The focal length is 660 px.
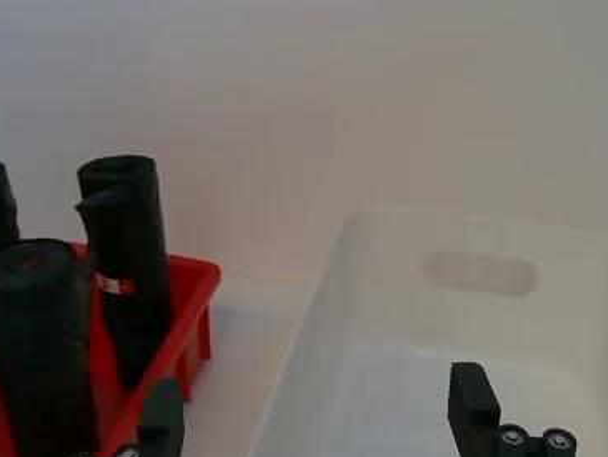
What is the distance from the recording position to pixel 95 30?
1.691 ft

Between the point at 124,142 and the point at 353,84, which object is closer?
the point at 353,84

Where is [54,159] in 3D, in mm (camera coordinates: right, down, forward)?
(-223, -62, 580)

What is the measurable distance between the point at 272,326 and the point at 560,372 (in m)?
0.217

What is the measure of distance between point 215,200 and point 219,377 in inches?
6.25

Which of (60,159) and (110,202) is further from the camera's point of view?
(60,159)

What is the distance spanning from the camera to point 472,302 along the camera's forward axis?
477mm

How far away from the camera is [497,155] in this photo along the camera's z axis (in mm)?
496

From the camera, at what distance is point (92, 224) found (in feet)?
1.268

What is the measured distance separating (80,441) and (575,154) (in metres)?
0.382

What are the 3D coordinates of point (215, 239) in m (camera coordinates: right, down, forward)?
(-0.078, 0.009, 0.586)

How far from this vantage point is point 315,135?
52.0cm

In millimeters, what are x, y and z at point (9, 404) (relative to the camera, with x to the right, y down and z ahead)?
(-139, 83, 313)

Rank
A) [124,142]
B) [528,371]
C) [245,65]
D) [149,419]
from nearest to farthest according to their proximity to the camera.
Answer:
[149,419]
[528,371]
[245,65]
[124,142]

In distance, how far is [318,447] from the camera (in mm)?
405

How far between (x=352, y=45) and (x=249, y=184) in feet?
0.483

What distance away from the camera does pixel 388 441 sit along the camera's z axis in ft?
1.384

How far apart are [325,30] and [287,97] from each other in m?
0.061

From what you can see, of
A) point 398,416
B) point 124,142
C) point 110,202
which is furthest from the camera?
point 124,142

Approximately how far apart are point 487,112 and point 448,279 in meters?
0.126

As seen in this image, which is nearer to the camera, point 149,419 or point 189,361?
point 149,419

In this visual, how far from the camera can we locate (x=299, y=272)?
0.585 metres

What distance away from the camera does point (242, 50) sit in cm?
49.9
